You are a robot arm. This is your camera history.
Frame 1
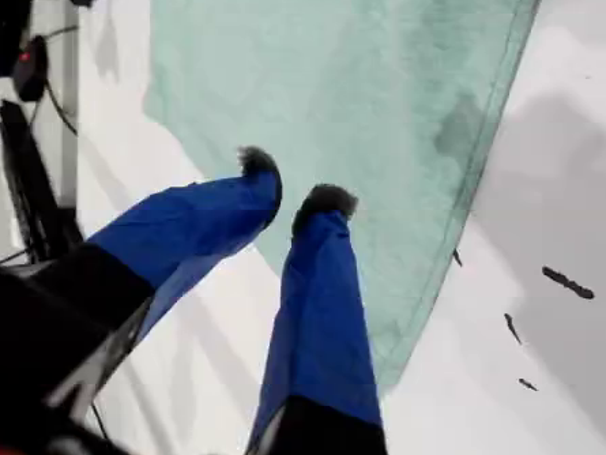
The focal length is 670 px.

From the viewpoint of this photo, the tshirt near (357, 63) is 23.9cm away.
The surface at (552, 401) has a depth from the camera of 18.5cm.
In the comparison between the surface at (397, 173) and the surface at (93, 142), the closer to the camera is the surface at (397, 173).
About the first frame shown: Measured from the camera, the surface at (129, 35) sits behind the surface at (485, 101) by 26.1cm.
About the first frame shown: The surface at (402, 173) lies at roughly 22.4cm from the camera.
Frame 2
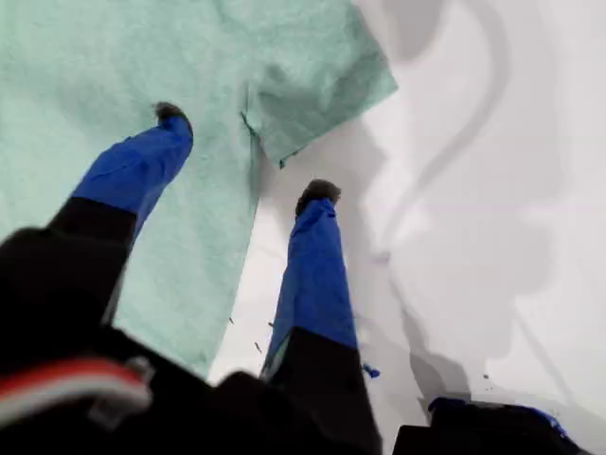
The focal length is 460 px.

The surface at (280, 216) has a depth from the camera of 30.4cm.
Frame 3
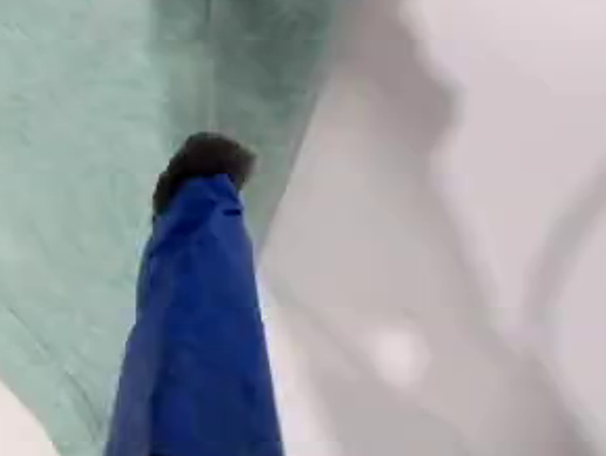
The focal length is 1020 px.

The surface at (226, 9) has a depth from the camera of 24.8cm.
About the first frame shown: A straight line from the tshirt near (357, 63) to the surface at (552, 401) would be 12.9cm long.
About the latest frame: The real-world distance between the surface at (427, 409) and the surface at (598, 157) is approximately 7.6cm.
